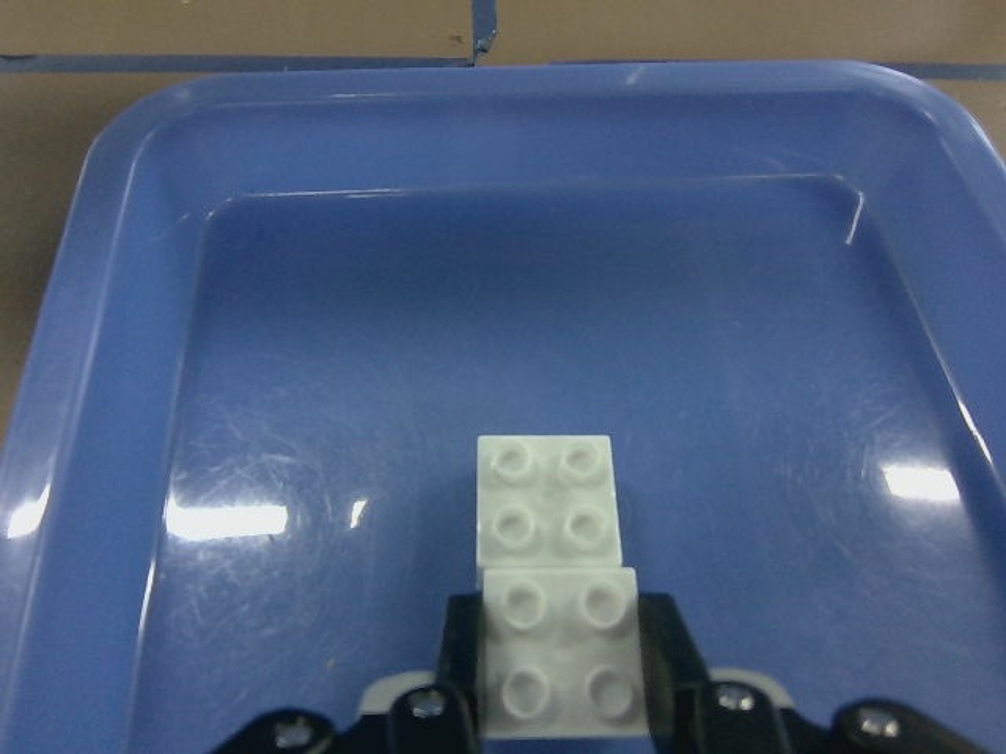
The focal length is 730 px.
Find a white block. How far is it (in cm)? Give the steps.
Position in the image: (546, 487)
Edges: (478, 501), (615, 501)
Size in pixels = 615 - 478 = 137 px
True size ≈ 3.1 cm
Distance from the camera = focal length × true size / size in pixels = 730 × 3.1 / 137 = 16.5 cm
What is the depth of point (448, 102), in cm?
22.3
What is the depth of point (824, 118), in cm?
23.8
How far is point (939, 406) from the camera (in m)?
0.205
